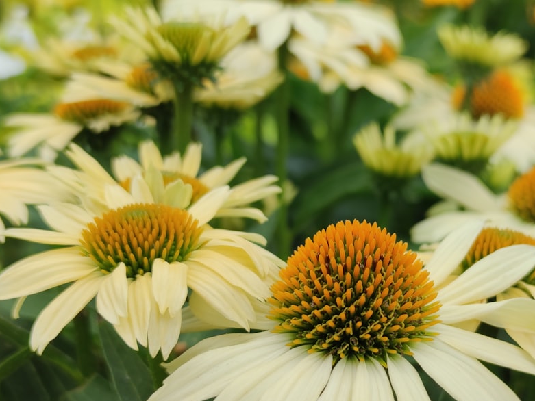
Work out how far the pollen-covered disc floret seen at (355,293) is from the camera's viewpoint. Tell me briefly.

Around 23.1 cm.

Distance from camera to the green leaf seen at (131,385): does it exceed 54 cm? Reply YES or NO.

NO

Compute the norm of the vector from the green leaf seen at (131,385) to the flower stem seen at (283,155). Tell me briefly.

Close to 14.3 cm.

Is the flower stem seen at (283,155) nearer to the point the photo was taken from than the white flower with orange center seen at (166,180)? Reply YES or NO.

NO

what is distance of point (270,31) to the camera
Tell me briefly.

35.5 cm.

